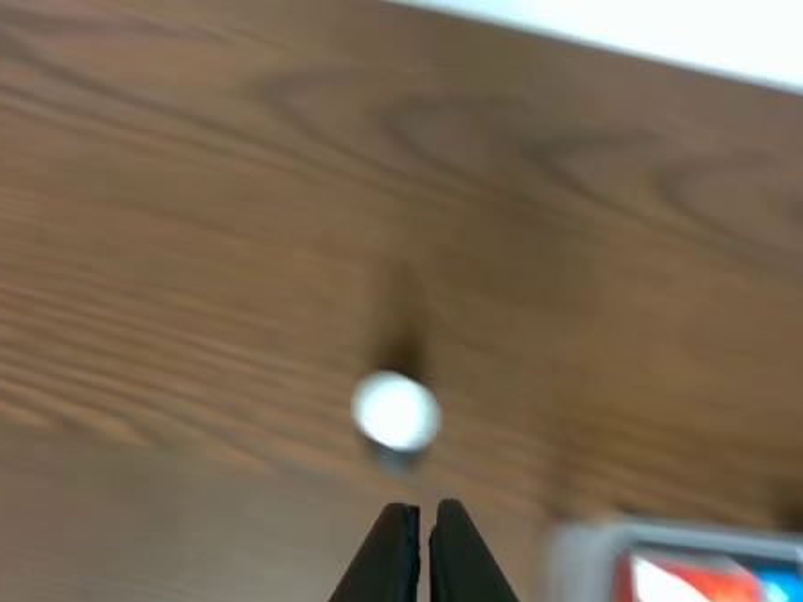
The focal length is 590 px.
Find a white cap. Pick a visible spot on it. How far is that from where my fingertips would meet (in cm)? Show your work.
Where the fingertips would meet: pixel (407, 531), depth: about 9.5 cm
White cap: pixel (394, 403), depth: about 25.1 cm
Forward = object depth - fingertip depth = 25.1 - 9.5 = 15.6 cm
Right of the fingertips: about -0.7 cm
Down from the fingertips: about 0.0 cm
Straight-line distance = sqrt(forward^2 + right^2 + down^2) = sqrt(15.6^2 + (-0.7)^2 + 0.0^2) = 15.6 cm
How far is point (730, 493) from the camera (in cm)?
36.6
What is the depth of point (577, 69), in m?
0.43
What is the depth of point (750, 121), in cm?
43.1
